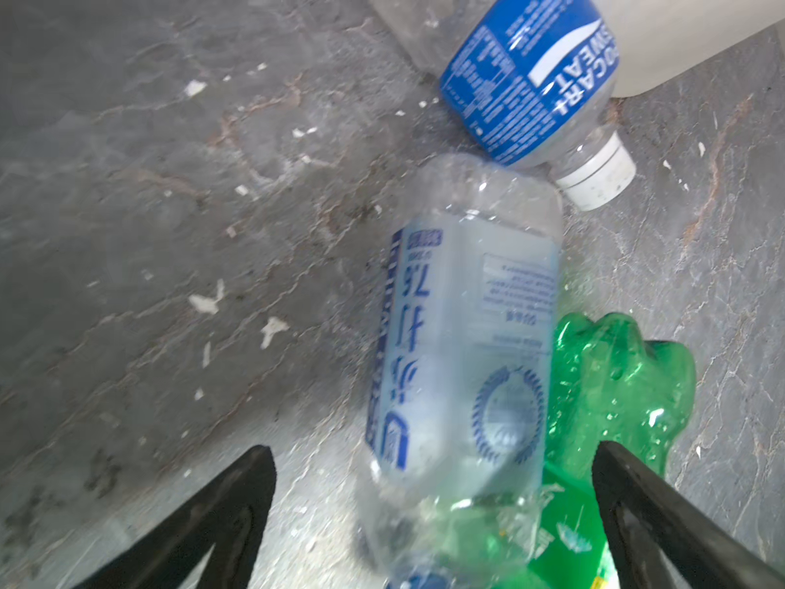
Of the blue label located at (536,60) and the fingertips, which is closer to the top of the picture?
the blue label located at (536,60)
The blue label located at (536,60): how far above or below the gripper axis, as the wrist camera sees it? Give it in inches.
up: 3.9
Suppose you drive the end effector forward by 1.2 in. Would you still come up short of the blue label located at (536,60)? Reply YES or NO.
YES
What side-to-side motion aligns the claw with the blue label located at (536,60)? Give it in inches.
right: 1.5
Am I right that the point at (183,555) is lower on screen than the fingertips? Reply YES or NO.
YES
